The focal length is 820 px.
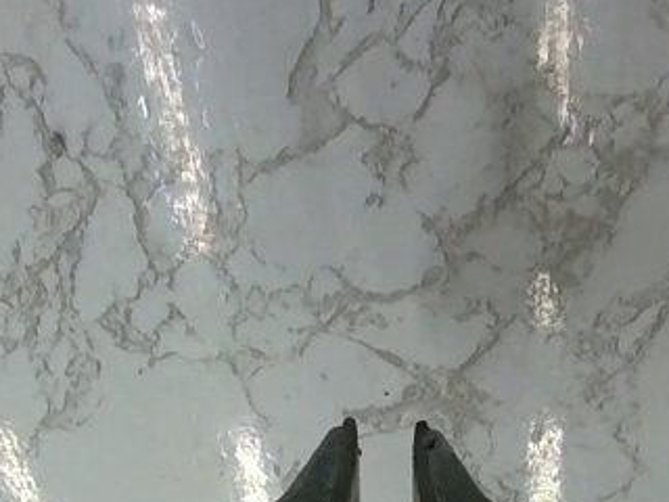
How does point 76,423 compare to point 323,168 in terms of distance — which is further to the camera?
point 76,423

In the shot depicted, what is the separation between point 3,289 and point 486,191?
109 mm

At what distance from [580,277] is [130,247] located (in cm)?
9.6

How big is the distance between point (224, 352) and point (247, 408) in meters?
0.017

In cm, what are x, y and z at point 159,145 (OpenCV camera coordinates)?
(-3.4, -2.1, 16.8)

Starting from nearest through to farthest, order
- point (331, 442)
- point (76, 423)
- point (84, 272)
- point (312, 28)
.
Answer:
1. point (331, 442)
2. point (312, 28)
3. point (84, 272)
4. point (76, 423)

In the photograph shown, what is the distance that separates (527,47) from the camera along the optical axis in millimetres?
151

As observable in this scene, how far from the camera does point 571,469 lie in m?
0.194

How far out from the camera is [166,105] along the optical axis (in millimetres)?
165

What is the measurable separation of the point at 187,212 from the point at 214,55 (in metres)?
0.033

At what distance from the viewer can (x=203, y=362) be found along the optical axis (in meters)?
0.192

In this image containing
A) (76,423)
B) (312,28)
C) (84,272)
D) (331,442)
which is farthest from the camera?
(76,423)

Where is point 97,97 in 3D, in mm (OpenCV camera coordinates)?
(-46, -29, 165)

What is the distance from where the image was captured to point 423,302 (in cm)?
17.8

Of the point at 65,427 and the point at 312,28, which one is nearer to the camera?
the point at 312,28

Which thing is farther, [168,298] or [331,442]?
[168,298]

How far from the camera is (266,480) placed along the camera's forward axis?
0.678 feet

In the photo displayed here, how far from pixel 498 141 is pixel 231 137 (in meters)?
0.052

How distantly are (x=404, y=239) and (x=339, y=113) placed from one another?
0.096 ft

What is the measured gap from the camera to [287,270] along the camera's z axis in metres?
0.178

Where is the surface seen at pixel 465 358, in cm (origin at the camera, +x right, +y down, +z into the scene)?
(3.0, 2.4, 18.3)

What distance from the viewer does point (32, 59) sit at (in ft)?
0.536

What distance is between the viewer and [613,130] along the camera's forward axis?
0.510 feet
